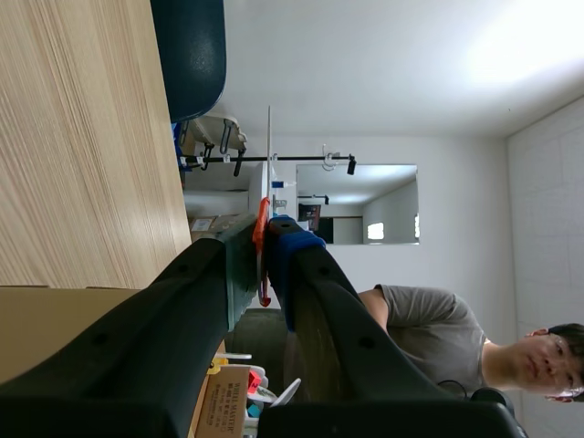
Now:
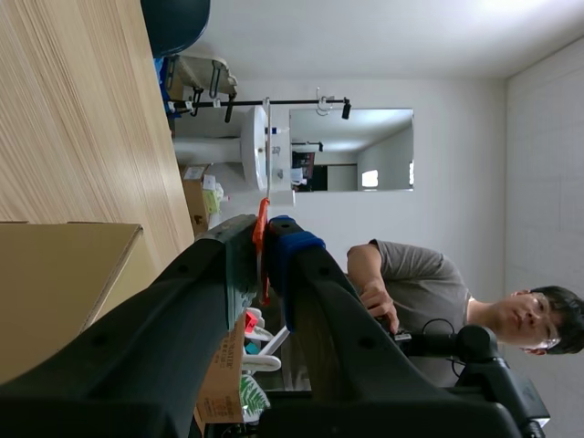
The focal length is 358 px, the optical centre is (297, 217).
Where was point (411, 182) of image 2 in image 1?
[416, 235]
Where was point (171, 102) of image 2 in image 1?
[183, 157]
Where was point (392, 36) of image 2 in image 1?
[395, 97]
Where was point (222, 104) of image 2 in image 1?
[231, 159]
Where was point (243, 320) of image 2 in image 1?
[246, 379]
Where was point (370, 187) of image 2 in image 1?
[376, 240]
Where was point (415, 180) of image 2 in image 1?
[421, 233]
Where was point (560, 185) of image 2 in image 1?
[568, 240]
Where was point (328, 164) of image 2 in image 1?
[333, 216]
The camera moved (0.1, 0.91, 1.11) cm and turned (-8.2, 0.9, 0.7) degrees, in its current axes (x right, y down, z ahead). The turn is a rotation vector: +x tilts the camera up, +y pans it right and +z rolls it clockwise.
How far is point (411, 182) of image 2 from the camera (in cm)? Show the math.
Same point in image 1: (416, 235)
Lens distortion: small
Corrected for the turn = (416, 235) rotated by (8.2, -0.9, -0.7) degrees = (410, 182)
Shift in x = 410 - 411 = -1 px, too small to triangulate
Estimated depth ≈ 264.1 cm
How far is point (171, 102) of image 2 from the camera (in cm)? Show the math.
Same point in image 1: (183, 157)
Lens distortion: small
Corrected for the turn = (183, 157) rotated by (8.2, -0.9, -0.7) degrees = (172, 104)
Shift in y = 104 - 102 = 2 px, too small to triangulate
Estimated depth ≈ 183.9 cm
